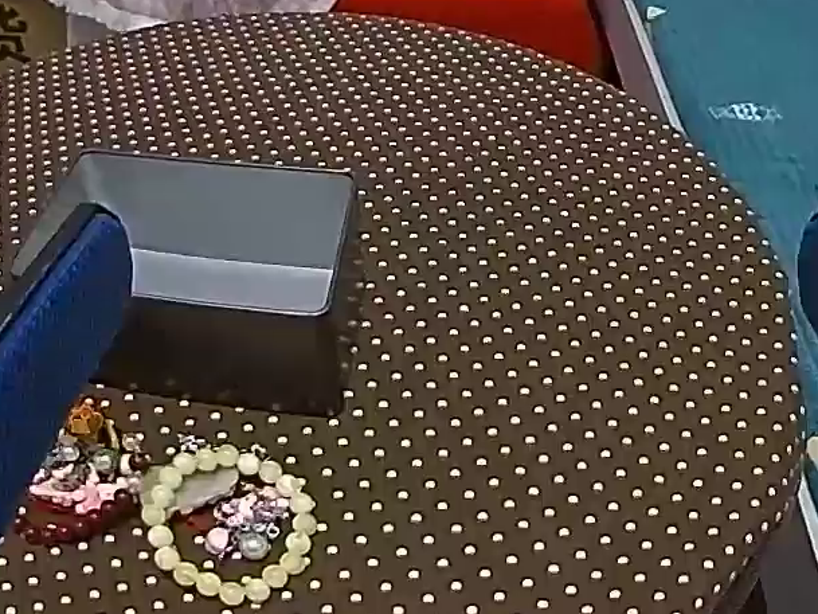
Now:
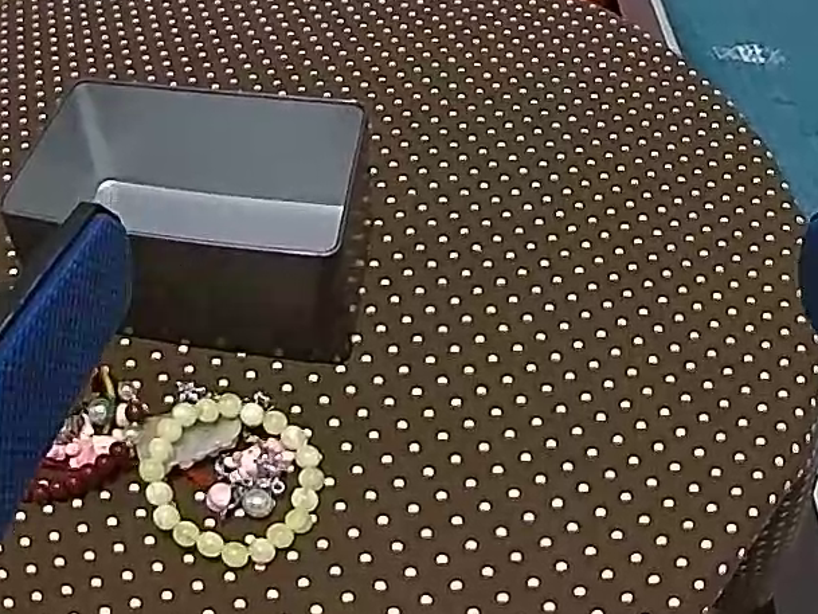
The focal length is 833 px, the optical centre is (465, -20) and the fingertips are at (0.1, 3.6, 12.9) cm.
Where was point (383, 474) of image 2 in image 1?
[373, 520]
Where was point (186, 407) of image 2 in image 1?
[186, 457]
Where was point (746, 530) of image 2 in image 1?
[722, 566]
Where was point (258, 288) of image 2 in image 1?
[255, 346]
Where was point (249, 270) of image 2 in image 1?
[245, 329]
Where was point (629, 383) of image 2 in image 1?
[609, 434]
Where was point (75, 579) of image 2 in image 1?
out of view
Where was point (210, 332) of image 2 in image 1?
[210, 387]
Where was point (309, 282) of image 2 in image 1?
[303, 340]
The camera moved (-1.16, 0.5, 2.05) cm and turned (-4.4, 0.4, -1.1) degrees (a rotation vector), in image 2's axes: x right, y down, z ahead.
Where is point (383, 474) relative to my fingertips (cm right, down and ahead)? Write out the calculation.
Match in image 1: (373, 520)
Lens distortion: too large to triangulate
Depth by eye ≈ 27.2 cm
Right of the camera ≈ -3.1 cm
Down from the camera ≈ 18.6 cm
From the fingertips = (right, down, depth) - fingertips = (-3.1, 18.6, 27.2) - (0.1, 3.6, 12.9) = (-3.2, 15.0, 14.3) cm
Is that point where the fingertips would close? no
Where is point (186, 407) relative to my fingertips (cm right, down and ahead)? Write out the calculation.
Match in image 1: (186, 457)
Lens distortion: too large to triangulate
Depth by eye ≈ 27.0 cm
Right of the camera ≈ -10.5 cm
Down from the camera ≈ 16.1 cm
From the fingertips = (right, down, depth) - fingertips = (-10.5, 16.1, 27.0) - (0.1, 3.6, 12.9) = (-10.6, 12.5, 14.1) cm
Is that point where the fingertips would close? no
